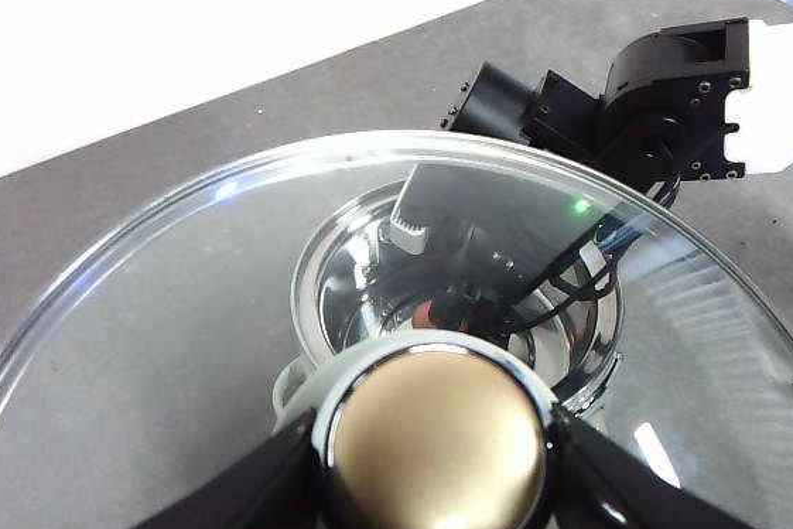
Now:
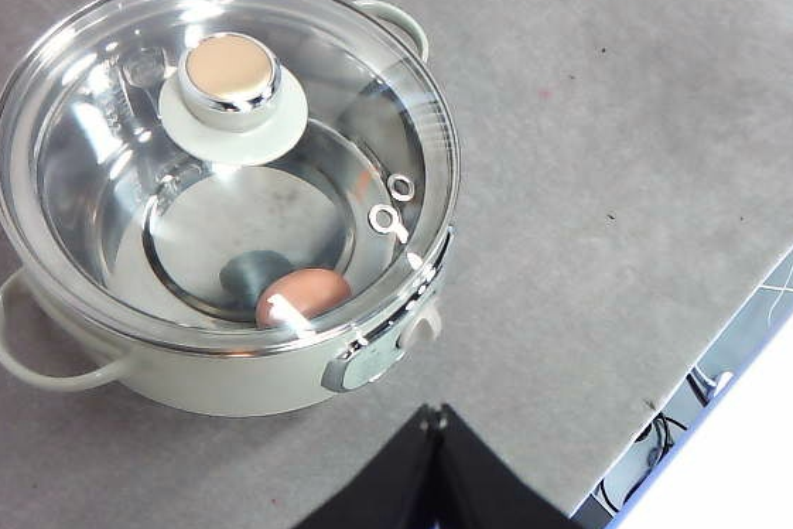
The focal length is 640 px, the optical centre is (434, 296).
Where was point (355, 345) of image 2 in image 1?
hidden
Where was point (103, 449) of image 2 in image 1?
hidden
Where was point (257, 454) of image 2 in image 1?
out of view
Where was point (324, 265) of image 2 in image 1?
hidden
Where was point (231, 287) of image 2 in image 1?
hidden
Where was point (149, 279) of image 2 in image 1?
hidden
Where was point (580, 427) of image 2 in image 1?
out of view
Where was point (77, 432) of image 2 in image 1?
hidden
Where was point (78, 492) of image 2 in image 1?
out of view
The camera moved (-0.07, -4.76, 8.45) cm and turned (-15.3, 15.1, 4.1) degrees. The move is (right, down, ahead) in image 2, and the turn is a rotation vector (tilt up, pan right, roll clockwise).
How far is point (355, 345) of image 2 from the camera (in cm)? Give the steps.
In image 1: hidden, so can't triangulate
Estimated depth ≈ 33.5 cm
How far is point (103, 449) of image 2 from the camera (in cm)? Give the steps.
In image 1: hidden, so can't triangulate
Estimated depth ≈ 40.3 cm
